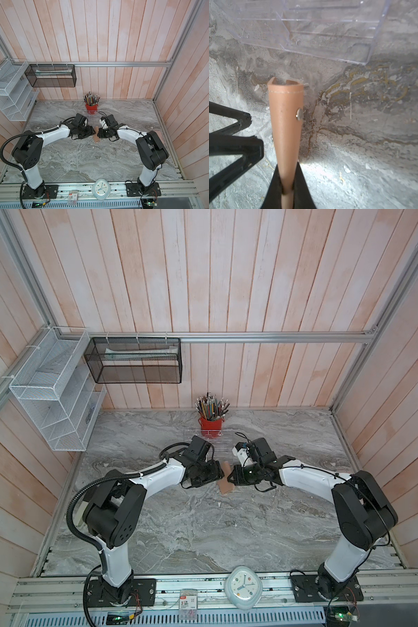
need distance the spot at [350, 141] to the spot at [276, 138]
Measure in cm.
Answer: 9.2
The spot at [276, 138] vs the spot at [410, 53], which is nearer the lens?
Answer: spot at [276, 138]
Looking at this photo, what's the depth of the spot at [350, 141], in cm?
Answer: 13.4
